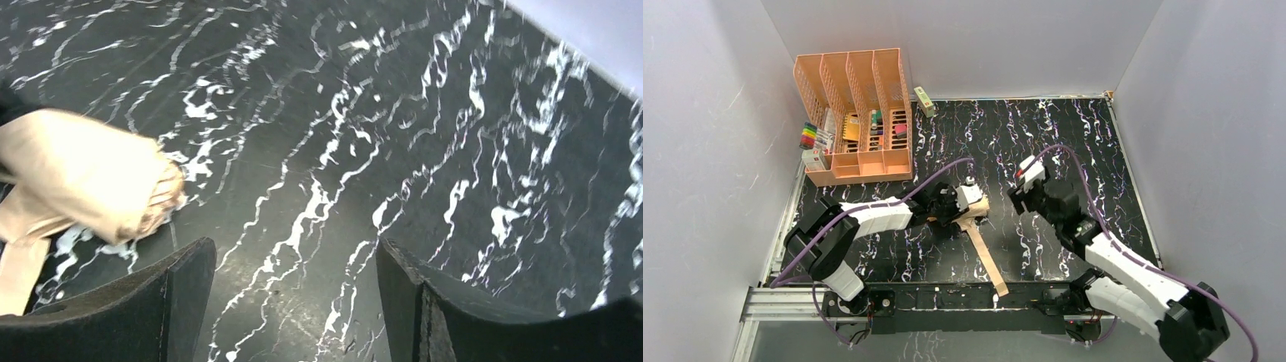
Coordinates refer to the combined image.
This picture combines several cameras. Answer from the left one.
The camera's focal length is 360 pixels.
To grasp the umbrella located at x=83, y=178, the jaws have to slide left.
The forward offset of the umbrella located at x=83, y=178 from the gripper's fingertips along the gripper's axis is 0.068 metres.
